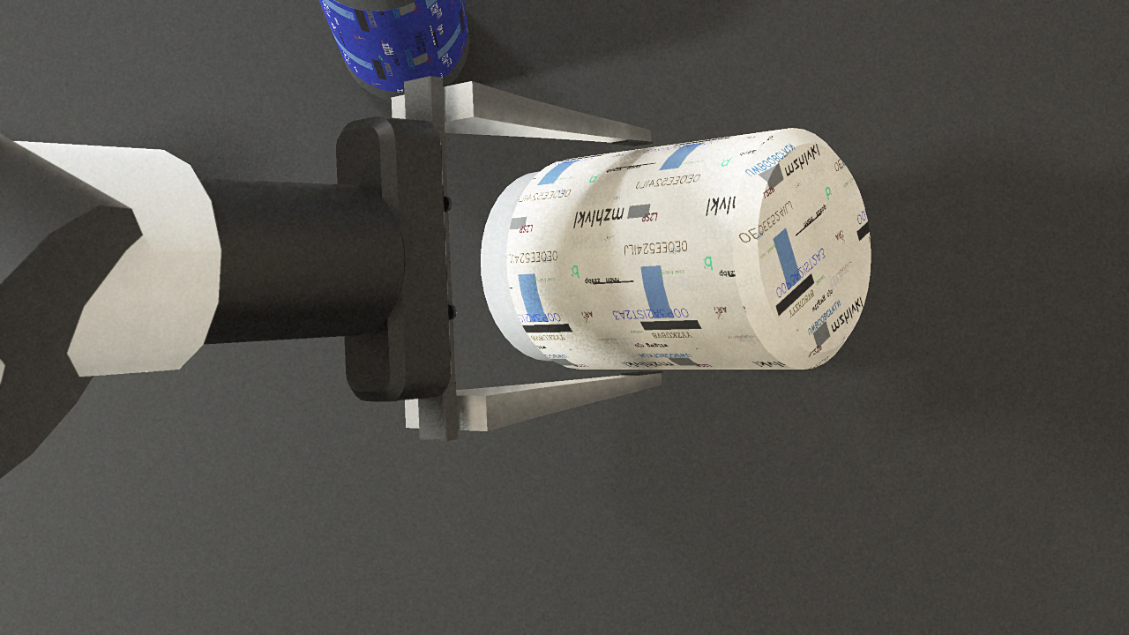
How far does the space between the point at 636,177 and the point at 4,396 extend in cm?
25.5

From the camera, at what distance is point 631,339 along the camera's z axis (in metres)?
0.508

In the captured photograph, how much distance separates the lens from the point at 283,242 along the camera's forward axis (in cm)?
37.3

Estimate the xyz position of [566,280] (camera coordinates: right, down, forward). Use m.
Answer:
(0.001, -0.014, 0.514)

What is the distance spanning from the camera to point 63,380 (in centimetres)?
33.6

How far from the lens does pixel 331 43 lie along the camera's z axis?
676 mm

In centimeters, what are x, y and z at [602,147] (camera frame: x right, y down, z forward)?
(1.9, -8.2, 66.8)

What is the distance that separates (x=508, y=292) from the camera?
21.34 inches

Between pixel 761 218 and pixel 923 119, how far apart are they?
24.3 cm

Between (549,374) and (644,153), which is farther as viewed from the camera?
(549,374)

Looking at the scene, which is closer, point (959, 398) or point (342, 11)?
point (342, 11)

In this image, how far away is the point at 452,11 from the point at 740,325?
0.220 m

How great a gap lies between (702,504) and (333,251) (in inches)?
11.94

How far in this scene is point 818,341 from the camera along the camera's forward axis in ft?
1.601

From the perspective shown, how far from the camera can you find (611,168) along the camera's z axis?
51.8cm

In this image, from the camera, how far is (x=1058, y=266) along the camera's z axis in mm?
660

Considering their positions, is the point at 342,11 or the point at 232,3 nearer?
the point at 342,11

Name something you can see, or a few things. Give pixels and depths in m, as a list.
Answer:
- jar [682, 257]: 0.476 m
